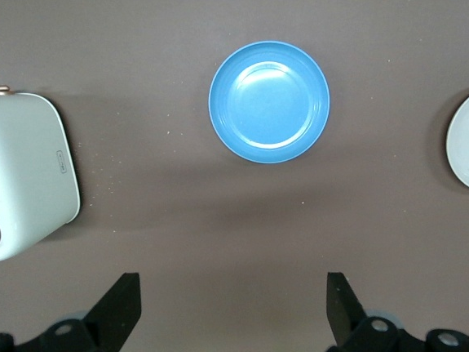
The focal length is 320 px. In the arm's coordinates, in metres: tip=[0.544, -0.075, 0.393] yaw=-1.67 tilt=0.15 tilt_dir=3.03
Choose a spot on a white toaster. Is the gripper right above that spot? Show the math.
White toaster: at (35, 194)
Spot straight below the gripper: (248, 142)
Offset right in the image ~ -0.301 m
Offset up in the image ~ -0.046 m
Image right, in the arm's axes = (cos(yaw), sin(yaw)) = (cos(-1.67), sin(-1.67)) = (-0.099, -0.995)
Image up, in the arm's axes = (-sin(yaw), cos(yaw)) = (0.995, -0.099)
Move = offset right * image right + offset up * image up = -0.301 * (-0.099, -0.995) + (-0.046) * (0.995, -0.099) = (-0.016, 0.304) m
Target = tip + move = (0.544, -0.075) + (-0.016, 0.304) = (0.528, 0.229) m
Length of the move = sqrt((-0.016)**2 + 0.304**2) = 0.304 m
Lined up (within 0.02 m)? 0.304 >= 0.02, so no
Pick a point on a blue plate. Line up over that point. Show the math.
Blue plate: at (269, 96)
Spot straight below the gripper: (248, 142)
Offset right in the image ~ 0.037 m
Offset up in the image ~ 0.076 m
Image right, in the arm's axes = (cos(yaw), sin(yaw)) = (cos(-1.67), sin(-1.67)) = (-0.099, -0.995)
Image up, in the arm's axes = (-sin(yaw), cos(yaw)) = (0.995, -0.099)
Move = offset right * image right + offset up * image up = 0.037 * (-0.099, -0.995) + 0.076 * (0.995, -0.099) = (0.072, -0.044) m
Target = tip + move = (0.544, -0.075) + (0.072, -0.044) = (0.616, -0.119) m
Length of the move = sqrt(0.072**2 + (-0.044)**2) = 0.084 m
Lined up before the move (within 0.02 m)? 0.084 >= 0.02, so no
